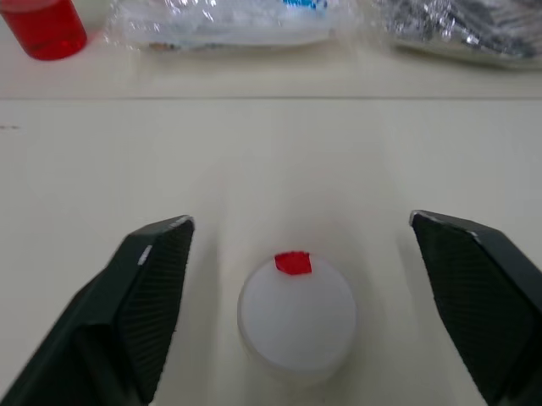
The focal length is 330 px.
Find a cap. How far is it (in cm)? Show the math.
Position in the image: (296, 315)
Opposite edges: (249, 276), (348, 354)
Apparent span = √((348 - 249)² + (354 - 276)²) = 126 px
True span ≈ 3.6 cm
Depth = focal length · true span / apparent span = 330 · 3.6 / 126 = 9.4 cm
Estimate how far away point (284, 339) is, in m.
0.092
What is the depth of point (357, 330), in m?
0.096
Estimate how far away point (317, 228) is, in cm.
12.4
